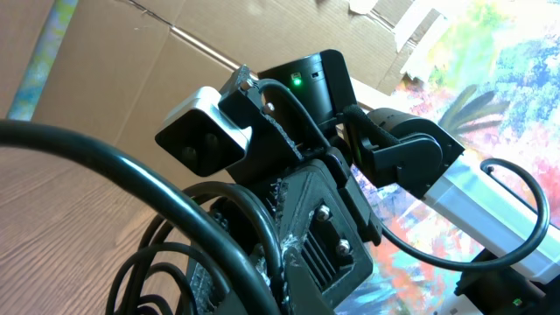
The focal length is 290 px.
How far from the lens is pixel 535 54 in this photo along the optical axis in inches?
32.08

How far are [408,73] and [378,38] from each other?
0.134 m

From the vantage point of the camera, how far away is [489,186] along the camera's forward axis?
0.863ft

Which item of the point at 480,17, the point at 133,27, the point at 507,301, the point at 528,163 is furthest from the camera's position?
the point at 528,163

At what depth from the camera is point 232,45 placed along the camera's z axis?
2.392ft

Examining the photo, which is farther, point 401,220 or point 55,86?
point 401,220

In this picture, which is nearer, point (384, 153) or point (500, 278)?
point (384, 153)

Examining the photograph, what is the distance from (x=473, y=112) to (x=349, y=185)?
34.96 inches

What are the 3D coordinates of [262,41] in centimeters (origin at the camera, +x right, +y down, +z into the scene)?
(-4.9, -30.1, 73.4)

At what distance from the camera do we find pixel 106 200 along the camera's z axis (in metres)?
0.687

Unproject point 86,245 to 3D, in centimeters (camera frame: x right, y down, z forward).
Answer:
(-37.7, 16.9, 54.5)

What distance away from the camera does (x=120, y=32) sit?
27.44 inches

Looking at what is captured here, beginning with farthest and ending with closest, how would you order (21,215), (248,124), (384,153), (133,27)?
(133,27) → (21,215) → (384,153) → (248,124)

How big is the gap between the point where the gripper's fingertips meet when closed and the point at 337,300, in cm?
5.4

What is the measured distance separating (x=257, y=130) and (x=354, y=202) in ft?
0.226

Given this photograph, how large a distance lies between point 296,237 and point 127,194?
29.76 inches

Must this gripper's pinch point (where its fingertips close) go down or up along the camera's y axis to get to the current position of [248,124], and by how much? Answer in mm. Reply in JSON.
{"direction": "up", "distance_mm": 53}

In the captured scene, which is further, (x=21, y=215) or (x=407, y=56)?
(x=407, y=56)

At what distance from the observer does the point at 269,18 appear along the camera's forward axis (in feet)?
2.361

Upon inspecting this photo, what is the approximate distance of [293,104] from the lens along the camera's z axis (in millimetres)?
206

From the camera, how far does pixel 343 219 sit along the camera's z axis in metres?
0.144

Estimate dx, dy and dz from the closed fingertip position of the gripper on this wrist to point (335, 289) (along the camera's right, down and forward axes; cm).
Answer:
(2.6, 2.7, 3.6)

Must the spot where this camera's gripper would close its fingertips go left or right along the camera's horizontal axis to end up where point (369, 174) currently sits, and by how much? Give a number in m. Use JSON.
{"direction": "right", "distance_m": 0.077}

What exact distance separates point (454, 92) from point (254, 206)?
3.021ft

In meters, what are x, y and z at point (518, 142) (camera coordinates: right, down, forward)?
(0.753, -0.050, 0.892)

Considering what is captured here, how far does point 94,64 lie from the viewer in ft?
2.337

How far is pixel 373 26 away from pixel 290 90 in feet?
2.129
